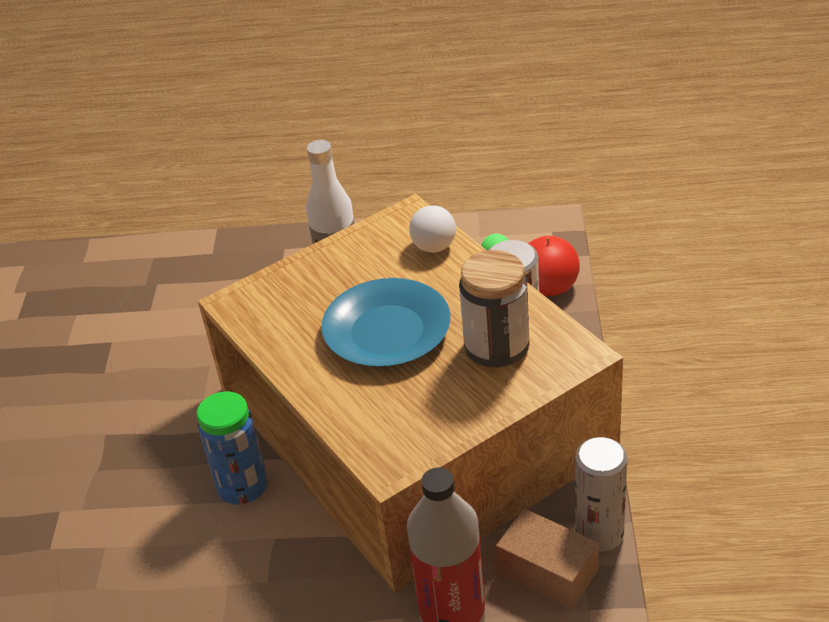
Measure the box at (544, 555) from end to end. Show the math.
Actual size ≈ 10.2 cm
Endpoints: (503, 535), (591, 579)
Size in pixels = √((591 - 503)² + (579 - 535)²) = 98 px
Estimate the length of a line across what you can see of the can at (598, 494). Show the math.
Actual size ≈ 5.1 cm
Endpoints: (576, 494), (625, 494)
Size in pixels = 625 - 576 = 49 px
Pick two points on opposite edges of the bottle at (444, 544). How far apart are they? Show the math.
Actual size ≈ 6.8 cm
Endpoints: (409, 548), (479, 542)
Size in pixels = √((479 - 409)² + (548 - 542)²) = 70 px
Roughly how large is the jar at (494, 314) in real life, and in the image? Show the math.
Actual size ≈ 12.7 cm
Endpoints: (490, 251), (499, 366)
Size in pixels = √((499 - 490)² + (366 - 251)²) = 115 px
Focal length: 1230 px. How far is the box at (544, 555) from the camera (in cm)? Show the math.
Depth = focal length × actual size / size in pixels = 1230 × 10.2 / 98 = 128.0 cm
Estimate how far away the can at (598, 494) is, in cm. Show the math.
Depth = focal length × actual size / size in pixels = 1230 × 5.1 / 49 = 128.0 cm
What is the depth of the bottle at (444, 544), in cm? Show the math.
Depth = focal length × actual size / size in pixels = 1230 × 6.8 / 70 = 119.5 cm
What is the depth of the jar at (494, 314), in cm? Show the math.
Depth = focal length × actual size / size in pixels = 1230 × 12.7 / 115 = 135.8 cm
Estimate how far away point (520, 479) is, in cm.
135.0
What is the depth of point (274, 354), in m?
1.40
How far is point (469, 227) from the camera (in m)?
1.78
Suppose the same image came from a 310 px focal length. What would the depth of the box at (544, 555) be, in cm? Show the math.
Depth = focal length × actual size / size in pixels = 310 × 10.2 / 98 = 32.3 cm
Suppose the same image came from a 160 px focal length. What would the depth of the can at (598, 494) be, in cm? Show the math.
Depth = focal length × actual size / size in pixels = 160 × 5.1 / 49 = 16.7 cm
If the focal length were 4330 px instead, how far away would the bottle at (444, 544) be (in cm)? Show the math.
Depth = focal length × actual size / size in pixels = 4330 × 6.8 / 70 = 420.6 cm
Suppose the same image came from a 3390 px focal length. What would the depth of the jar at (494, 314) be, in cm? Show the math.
Depth = focal length × actual size / size in pixels = 3390 × 12.7 / 115 = 374.4 cm
